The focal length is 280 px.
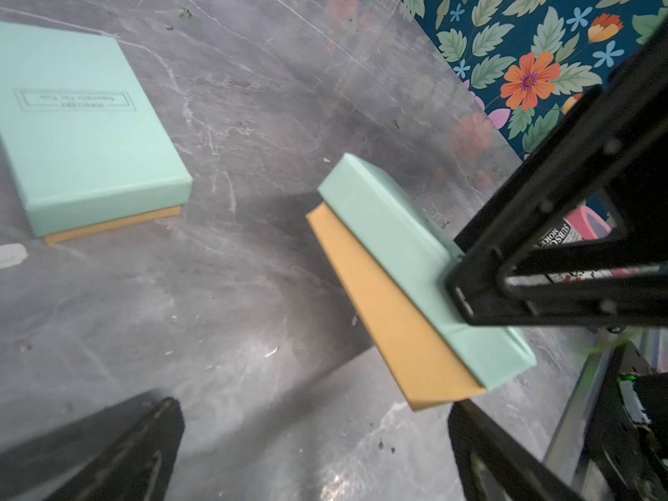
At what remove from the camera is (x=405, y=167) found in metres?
0.268

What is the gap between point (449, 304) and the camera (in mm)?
89

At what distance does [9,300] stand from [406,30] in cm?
66.0

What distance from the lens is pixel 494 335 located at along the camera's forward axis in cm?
8.5

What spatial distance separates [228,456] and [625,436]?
294mm

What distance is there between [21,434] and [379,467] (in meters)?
0.127

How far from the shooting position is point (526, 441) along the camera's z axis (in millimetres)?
185

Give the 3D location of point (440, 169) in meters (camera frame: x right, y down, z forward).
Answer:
(0.112, -0.080, 0.306)

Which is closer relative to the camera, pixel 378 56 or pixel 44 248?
pixel 44 248

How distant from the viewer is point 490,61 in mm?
531

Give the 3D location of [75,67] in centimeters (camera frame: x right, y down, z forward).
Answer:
(-10.2, -6.8, 10.6)

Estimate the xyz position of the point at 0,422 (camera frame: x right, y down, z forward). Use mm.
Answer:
(-94, 45, 75)

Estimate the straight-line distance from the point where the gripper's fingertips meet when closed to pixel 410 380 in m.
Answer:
0.032

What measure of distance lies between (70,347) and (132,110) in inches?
3.38

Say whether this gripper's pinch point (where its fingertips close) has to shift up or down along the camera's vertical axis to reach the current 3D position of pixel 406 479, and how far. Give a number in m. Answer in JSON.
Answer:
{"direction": "down", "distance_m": 0.047}

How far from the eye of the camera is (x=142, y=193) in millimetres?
102

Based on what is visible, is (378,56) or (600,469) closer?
(600,469)

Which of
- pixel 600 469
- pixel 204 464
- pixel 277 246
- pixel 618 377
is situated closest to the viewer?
pixel 204 464

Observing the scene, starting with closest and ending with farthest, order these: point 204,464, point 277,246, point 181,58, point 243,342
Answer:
point 204,464, point 243,342, point 277,246, point 181,58

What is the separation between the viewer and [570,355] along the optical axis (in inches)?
10.57

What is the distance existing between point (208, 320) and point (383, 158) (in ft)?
0.651

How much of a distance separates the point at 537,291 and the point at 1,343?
0.155 m

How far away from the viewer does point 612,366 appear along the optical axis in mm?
294

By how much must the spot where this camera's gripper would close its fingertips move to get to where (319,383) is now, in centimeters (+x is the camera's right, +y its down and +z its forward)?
(-0.3, 0.6, 3.4)

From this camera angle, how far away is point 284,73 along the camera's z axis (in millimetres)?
236

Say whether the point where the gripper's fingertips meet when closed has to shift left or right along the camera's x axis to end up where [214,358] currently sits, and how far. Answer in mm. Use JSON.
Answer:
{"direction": "left", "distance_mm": 43}

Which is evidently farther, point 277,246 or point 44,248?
point 277,246
